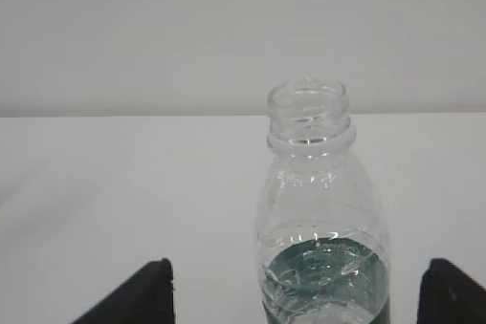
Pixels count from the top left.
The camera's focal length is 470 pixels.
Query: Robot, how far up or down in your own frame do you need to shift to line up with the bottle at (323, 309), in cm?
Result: Down by 6 centimetres
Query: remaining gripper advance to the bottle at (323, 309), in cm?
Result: 5 centimetres
